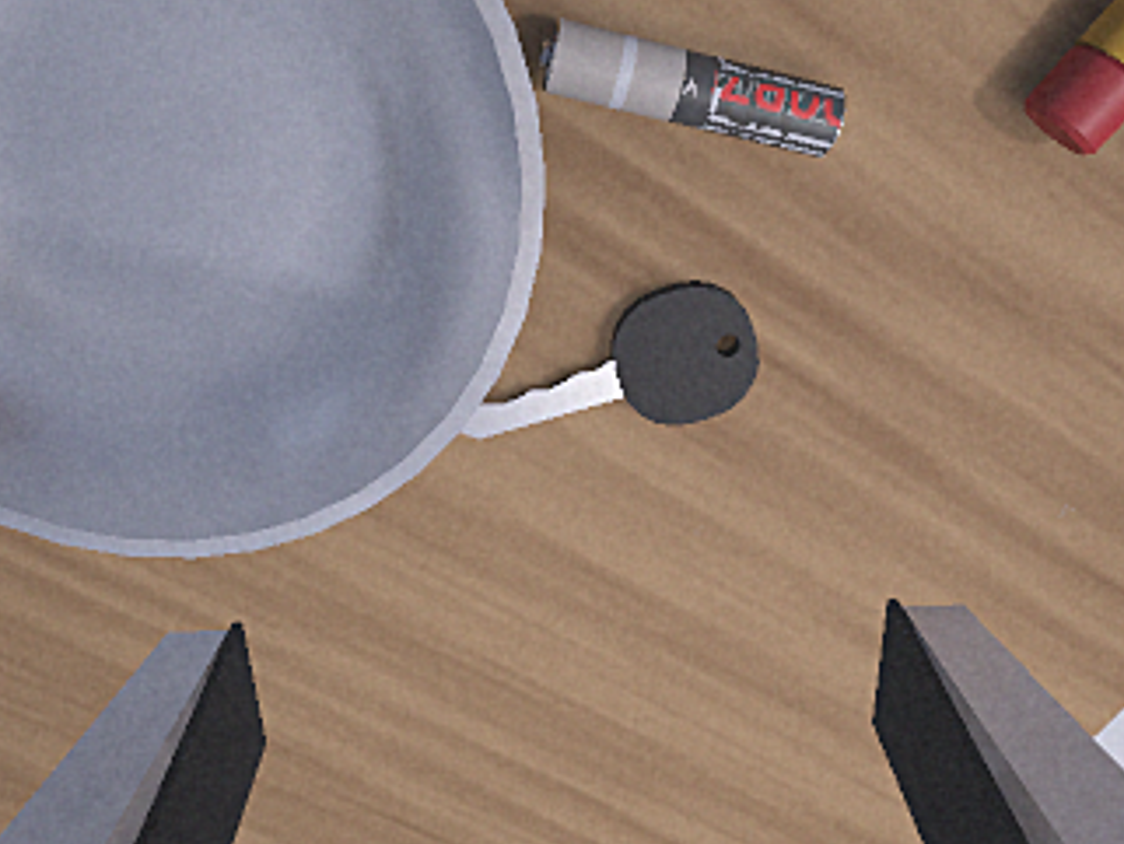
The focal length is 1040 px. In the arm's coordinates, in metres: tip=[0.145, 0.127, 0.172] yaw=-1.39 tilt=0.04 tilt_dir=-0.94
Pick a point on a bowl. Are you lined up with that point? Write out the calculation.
Bowl: pixel (103, 120)
Spot straight below the gripper: (538, 369)
Offset right in the image ~ -0.063 m
Offset up in the image ~ 0.045 m
Image right, in the arm's axes = (cos(yaw), sin(yaw)) = (cos(-1.39), sin(-1.39)) = (0.180, -0.984)
Image up, in the arm's axes = (-sin(yaw), cos(yaw)) = (0.984, 0.180)
Move = offset right * image right + offset up * image up = -0.063 * (0.180, -0.984) + 0.045 * (0.984, 0.180) = (0.033, 0.070) m
Target = tip + move = (0.145, 0.127) + (0.033, 0.070) = (0.178, 0.197) m
Length of the move = sqrt(0.033**2 + 0.070**2) = 0.077 m
Lined up (within 0.02 m)? 0.077 >= 0.02, so no
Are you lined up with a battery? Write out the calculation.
Battery: pixel (691, 89)
Spot straight below the gripper: (538, 369)
Offset right in the image ~ 0.024 m
Offset up in the image ~ 0.046 m
Image right, in the arm's axes = (cos(yaw), sin(yaw)) = (cos(-1.39), sin(-1.39)) = (0.180, -0.984)
Image up, in the arm's axes = (-sin(yaw), cos(yaw)) = (0.984, 0.180)
Move = offset right * image right + offset up * image up = 0.024 * (0.180, -0.984) + 0.046 * (0.984, 0.180) = (0.050, -0.015) m
Target = tip + move = (0.145, 0.127) + (0.050, -0.015) = (0.195, 0.112) m
Length of the move = sqrt(0.050**2 + (-0.015)**2) = 0.052 m
Lined up (within 0.02 m)? 0.052 >= 0.02, so no
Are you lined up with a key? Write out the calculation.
Key: pixel (649, 365)
Spot straight below the gripper: (538, 369)
Offset right in the image ~ 0.019 m
Offset up in the image ~ 0.002 m
Image right, in the arm's axes = (cos(yaw), sin(yaw)) = (cos(-1.39), sin(-1.39)) = (0.180, -0.984)
Image up, in the arm's axes = (-sin(yaw), cos(yaw)) = (0.984, 0.180)
Move = offset right * image right + offset up * image up = 0.019 * (0.180, -0.984) + 0.002 * (0.984, 0.180) = (0.005, -0.018) m
Target = tip + move = (0.145, 0.127) + (0.005, -0.018) = (0.150, 0.109) m
Length of the move = sqrt(0.005**2 + (-0.018)**2) = 0.019 m
Lined up (within 0.02 m)? 0.019 < 0.02, so yes
